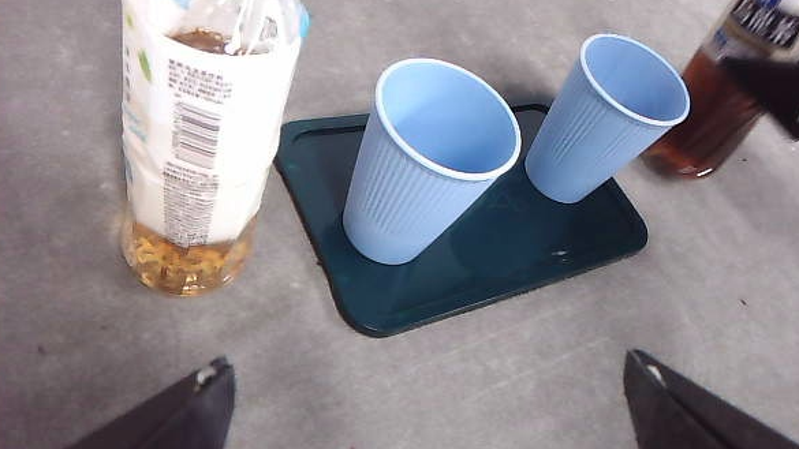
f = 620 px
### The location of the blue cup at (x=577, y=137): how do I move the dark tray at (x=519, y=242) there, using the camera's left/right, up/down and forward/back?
Right 1.4 inches / up 2.8 inches / back 0.7 inches.

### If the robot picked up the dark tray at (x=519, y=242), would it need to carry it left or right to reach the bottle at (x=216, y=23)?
Left.

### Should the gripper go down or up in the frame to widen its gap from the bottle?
Down.

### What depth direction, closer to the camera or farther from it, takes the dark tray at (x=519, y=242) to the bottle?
Closer.

